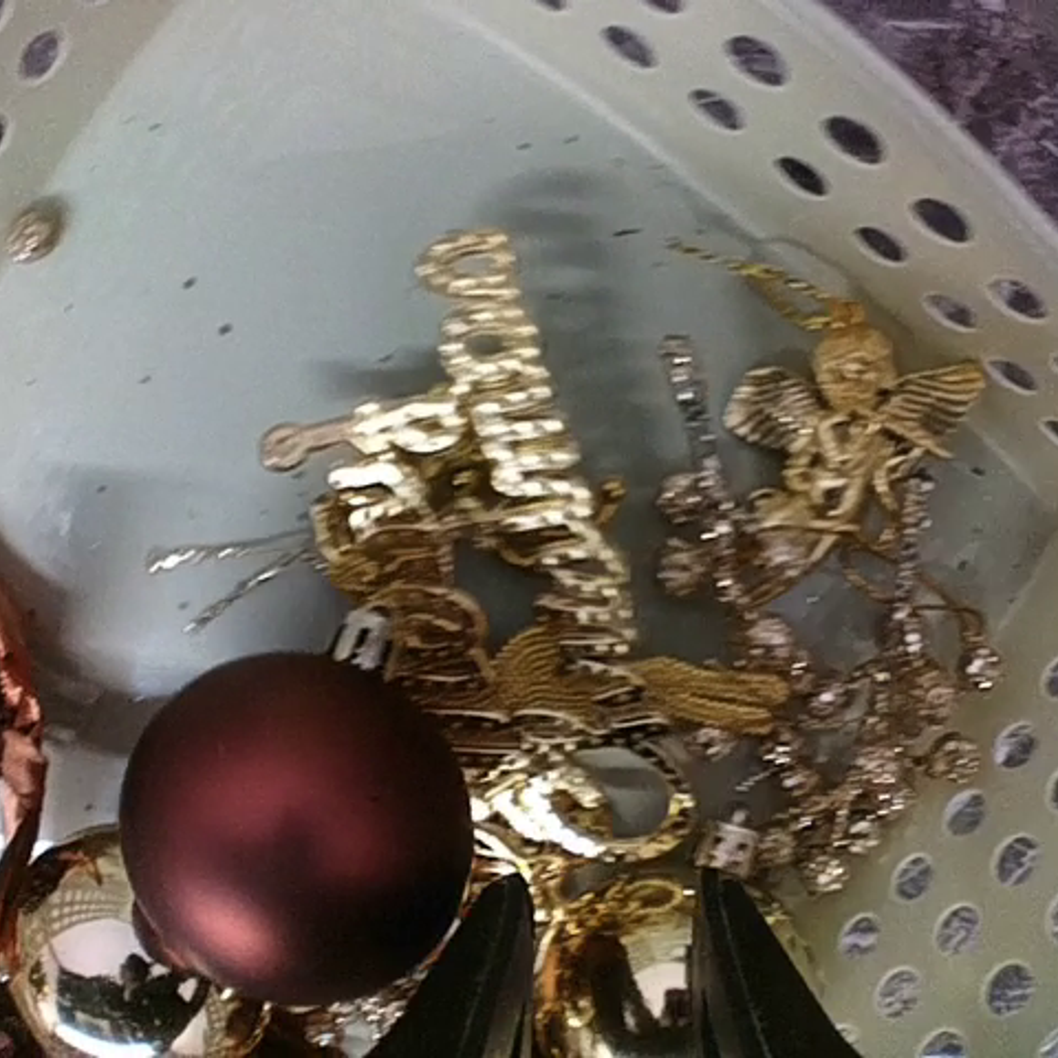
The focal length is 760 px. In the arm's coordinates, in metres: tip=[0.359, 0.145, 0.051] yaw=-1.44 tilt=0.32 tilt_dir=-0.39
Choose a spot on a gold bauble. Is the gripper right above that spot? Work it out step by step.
Gold bauble: at (611, 970)
Going straight down, the gripper lands at: (588, 825)
Gap right in the picture ≈ 0.000 m
Gap up in the picture ≈ -0.014 m
Picture right, in the arm's axes = (cos(yaw), sin(yaw)) = (cos(-1.44), sin(-1.44)) = (0.130, -0.991)
Picture up, in the arm's axes = (-sin(yaw), cos(yaw)) = (0.991, 0.130)
Move = gap right · picture right + gap up · picture up = 0.000 · (0.130, -0.991) + (-0.014) · (0.991, 0.130) = (-0.014, -0.002) m
New position = tip + move = (0.359, 0.145) + (-0.014, -0.002) = (0.345, 0.143) m
Length of the move = √((-0.014)² + (-0.002)²) = 0.014 m
Lined up (within 0.02 m)? 0.014 < 0.02, so yes
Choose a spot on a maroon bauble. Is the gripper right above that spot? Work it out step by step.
Maroon bauble: at (296, 829)
Going straight down, the gripper lands at: (588, 825)
Gap right in the picture ≈ -0.036 m
Gap up in the picture ≈ 0.023 m
Picture right, in the arm's axes = (cos(yaw), sin(yaw)) = (cos(-1.44), sin(-1.44)) = (0.130, -0.991)
Picture up, in the arm's axes = (-sin(yaw), cos(yaw)) = (0.991, 0.130)
Move = gap right · picture right + gap up · picture up = -0.036 · (0.130, -0.991) + 0.023 · (0.991, 0.130) = (0.018, 0.039) m
New position = tip + move = (0.359, 0.145) + (0.018, 0.039) = (0.377, 0.184) m
Length of the move = √(0.018² + 0.039²) = 0.043 m
Lined up (within 0.02 m)? 0.043 ≥ 0.02, so no
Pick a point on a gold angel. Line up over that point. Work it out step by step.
Gold angel: at (840, 430)
Going straight down, the gripper lands at: (588, 825)
Gap right in the picture ≈ 0.042 m
Gap up in the picture ≈ 0.063 m
Picture right, in the arm's axes = (cos(yaw), sin(yaw)) = (cos(-1.44), sin(-1.44)) = (0.130, -0.991)
Picture up, in the arm's axes = (-sin(yaw), cos(yaw)) = (0.991, 0.130)
Move = gap right · picture right + gap up · picture up = 0.042 · (0.130, -0.991) + 0.063 · (0.991, 0.130) = (0.068, -0.033) m
New position = tip + move = (0.359, 0.145) + (0.068, -0.033) = (0.427, 0.112) m
Length of the move = √(0.068² + (-0.033)²) = 0.076 m
Lined up before the move (within 0.02 m)? 0.076 ≥ 0.02, so no
